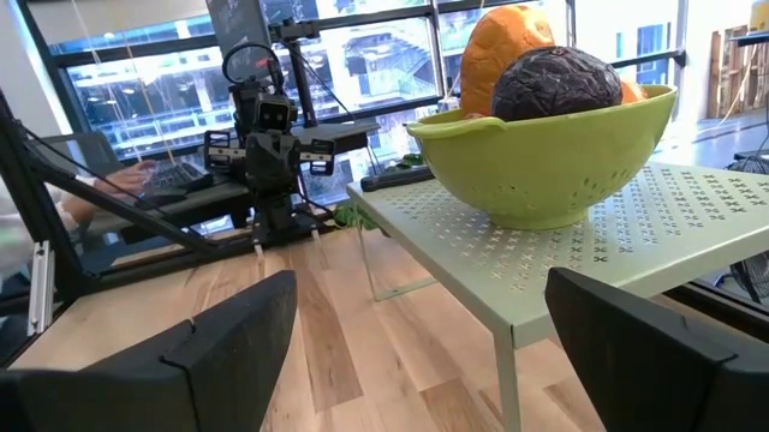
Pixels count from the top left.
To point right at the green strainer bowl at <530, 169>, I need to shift 2 inches right and 0 inches up.
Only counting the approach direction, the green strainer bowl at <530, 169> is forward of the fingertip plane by 4 inches.
